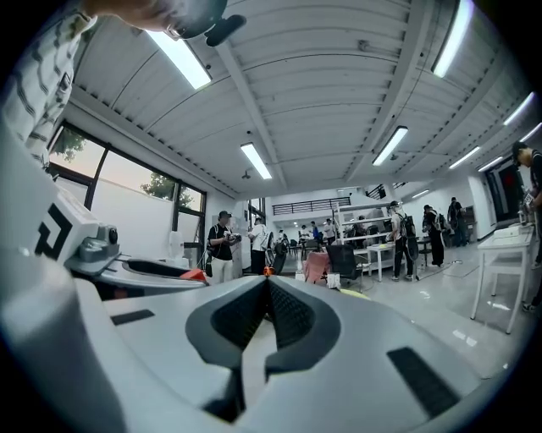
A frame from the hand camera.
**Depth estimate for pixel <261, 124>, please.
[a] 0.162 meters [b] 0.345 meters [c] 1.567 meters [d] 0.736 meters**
c

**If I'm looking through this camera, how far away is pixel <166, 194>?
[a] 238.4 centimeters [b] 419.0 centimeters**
a

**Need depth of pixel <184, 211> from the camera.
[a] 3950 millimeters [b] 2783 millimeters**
b

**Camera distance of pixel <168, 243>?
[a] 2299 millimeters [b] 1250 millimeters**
a

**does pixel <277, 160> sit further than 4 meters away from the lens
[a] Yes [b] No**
b

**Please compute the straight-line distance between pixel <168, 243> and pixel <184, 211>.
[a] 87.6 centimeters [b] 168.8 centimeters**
a

